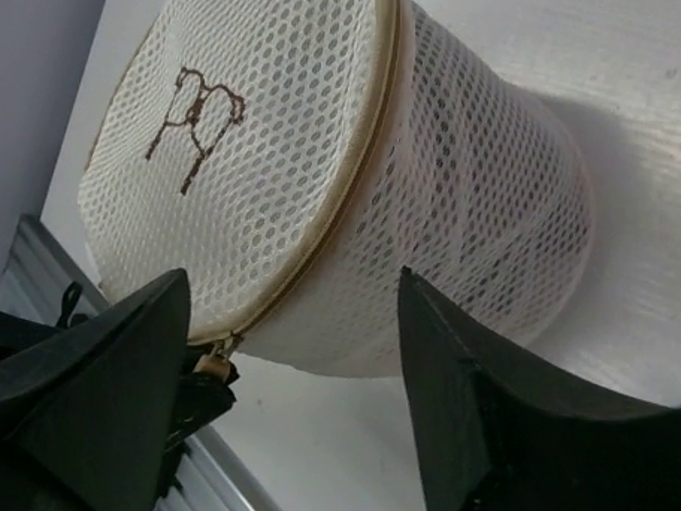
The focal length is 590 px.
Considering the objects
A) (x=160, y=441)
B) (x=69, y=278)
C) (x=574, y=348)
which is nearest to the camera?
(x=160, y=441)

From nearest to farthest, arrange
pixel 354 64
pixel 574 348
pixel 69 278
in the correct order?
1. pixel 354 64
2. pixel 574 348
3. pixel 69 278

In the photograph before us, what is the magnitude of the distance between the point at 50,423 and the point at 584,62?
28.1 cm

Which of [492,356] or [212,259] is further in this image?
[212,259]

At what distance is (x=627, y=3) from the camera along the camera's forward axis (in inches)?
10.52

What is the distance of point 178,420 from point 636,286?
0.655 ft

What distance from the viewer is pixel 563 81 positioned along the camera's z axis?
28.5 centimetres

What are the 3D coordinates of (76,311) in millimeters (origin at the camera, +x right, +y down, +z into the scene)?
(-262, 56, 574)

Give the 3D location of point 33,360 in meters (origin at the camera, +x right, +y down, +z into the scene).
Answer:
(-0.047, 0.016, 0.088)

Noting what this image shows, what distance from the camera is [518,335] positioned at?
0.259 meters

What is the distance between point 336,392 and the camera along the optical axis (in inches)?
14.37

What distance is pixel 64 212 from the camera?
0.621 metres

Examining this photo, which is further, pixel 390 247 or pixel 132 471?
pixel 390 247

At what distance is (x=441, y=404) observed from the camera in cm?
9.8

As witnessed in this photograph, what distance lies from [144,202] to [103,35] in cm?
47.4

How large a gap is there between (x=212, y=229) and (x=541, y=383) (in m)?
0.122

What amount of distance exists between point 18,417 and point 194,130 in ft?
0.469

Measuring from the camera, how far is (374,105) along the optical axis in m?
0.156

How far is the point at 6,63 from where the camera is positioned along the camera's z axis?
588mm

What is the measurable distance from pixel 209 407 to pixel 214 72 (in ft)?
0.353

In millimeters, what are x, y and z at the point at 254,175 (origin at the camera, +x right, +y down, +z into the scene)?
(-26, -24, 173)

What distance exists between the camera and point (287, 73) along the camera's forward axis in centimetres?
17.3
